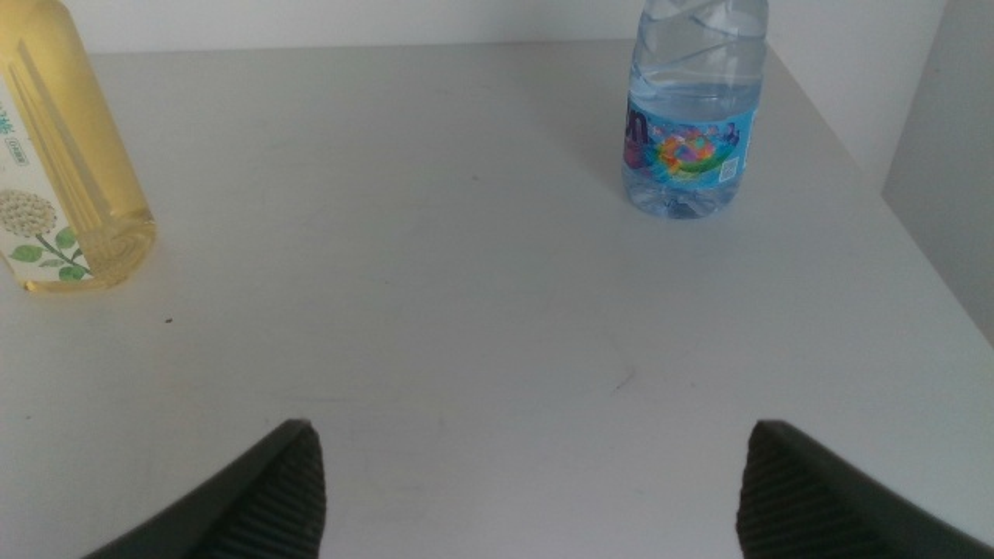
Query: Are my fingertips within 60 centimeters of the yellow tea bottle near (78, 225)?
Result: Yep
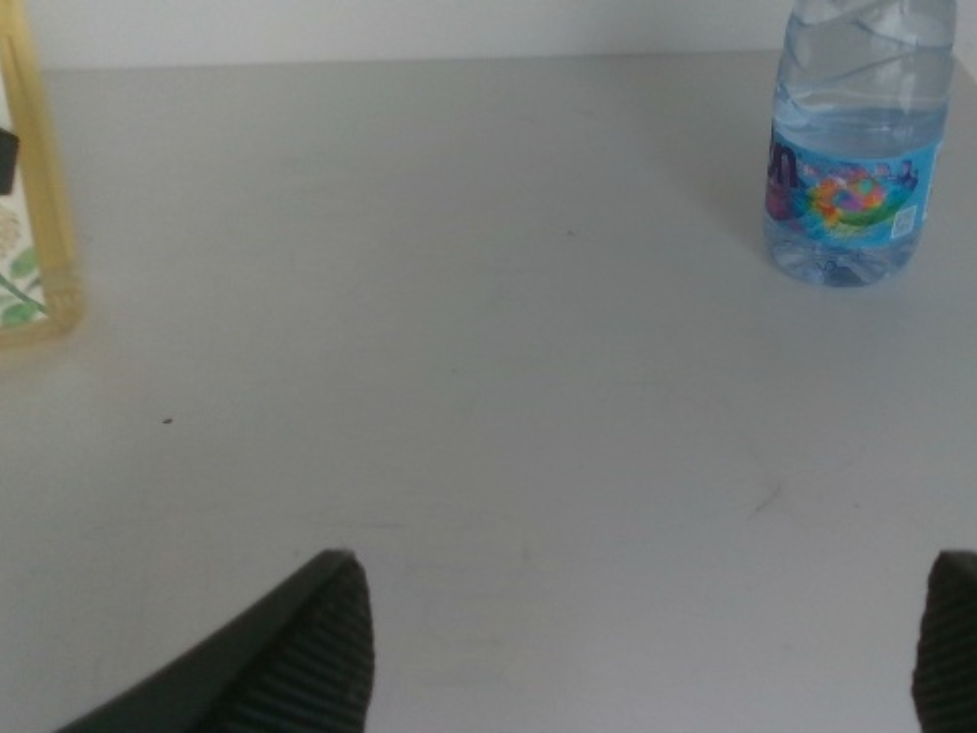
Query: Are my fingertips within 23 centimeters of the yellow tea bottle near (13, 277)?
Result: Nope
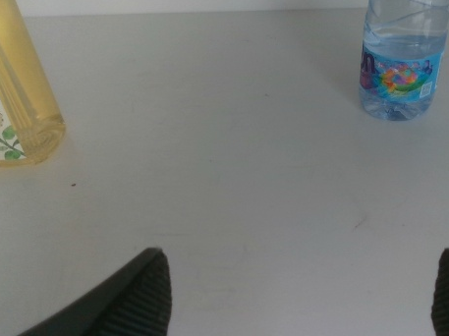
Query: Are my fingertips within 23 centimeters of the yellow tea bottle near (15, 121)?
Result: Nope
